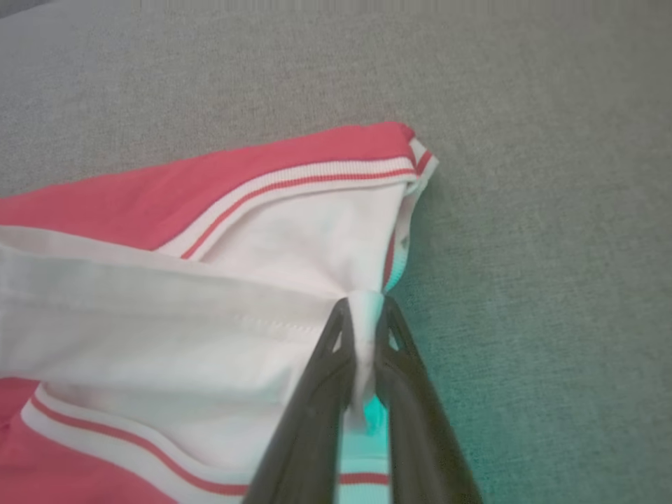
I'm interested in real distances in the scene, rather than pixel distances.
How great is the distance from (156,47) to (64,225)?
0.129m

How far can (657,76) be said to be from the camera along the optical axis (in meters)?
0.176

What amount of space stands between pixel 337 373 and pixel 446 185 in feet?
0.379

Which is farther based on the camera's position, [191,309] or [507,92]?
[507,92]

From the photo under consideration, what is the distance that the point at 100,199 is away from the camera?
6.98 inches

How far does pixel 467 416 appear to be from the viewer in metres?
0.123

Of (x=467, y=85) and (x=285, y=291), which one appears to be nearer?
(x=285, y=291)

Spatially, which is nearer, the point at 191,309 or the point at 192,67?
the point at 191,309

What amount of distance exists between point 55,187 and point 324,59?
6.21 inches

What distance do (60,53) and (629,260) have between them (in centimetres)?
35.7

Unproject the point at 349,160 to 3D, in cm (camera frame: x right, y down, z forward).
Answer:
(0.6, -4.0, 15.4)

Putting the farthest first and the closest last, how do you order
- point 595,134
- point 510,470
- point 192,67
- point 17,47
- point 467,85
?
point 17,47, point 192,67, point 467,85, point 595,134, point 510,470

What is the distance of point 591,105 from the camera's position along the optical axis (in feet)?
0.562

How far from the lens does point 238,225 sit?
0.497 ft

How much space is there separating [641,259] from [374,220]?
0.116 meters

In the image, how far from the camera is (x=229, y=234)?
15.1 cm

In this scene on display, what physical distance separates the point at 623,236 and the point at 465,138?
0.275 feet

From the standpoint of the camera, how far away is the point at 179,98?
205mm

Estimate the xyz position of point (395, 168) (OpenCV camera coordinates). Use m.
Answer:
(0.025, -0.035, 0.146)

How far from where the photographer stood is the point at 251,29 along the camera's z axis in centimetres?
22.5

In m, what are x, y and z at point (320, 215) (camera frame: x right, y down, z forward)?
(-0.006, -0.014, 0.143)

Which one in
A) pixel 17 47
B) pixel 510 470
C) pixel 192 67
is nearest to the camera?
pixel 510 470

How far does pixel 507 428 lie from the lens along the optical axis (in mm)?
120
